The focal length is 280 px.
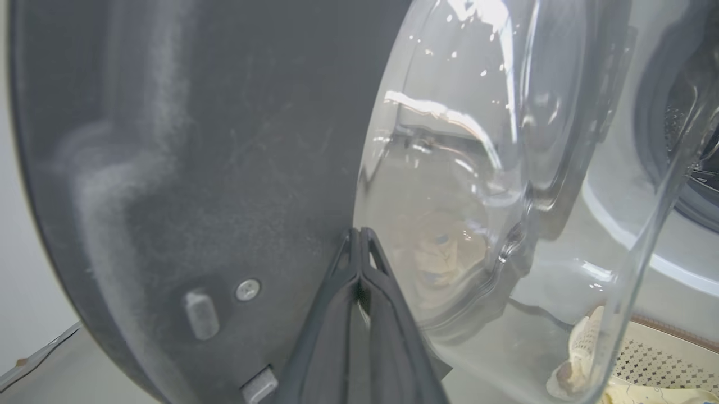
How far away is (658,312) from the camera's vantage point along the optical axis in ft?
1.19

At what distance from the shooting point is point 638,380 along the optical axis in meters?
0.38

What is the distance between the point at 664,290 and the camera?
0.35m

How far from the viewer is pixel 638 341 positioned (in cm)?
38.0

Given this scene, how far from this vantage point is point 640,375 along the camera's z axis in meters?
0.38

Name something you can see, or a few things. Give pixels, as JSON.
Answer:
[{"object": "glass bowl", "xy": [449, 196]}]

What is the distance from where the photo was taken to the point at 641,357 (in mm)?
379

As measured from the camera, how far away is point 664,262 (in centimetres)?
33.6
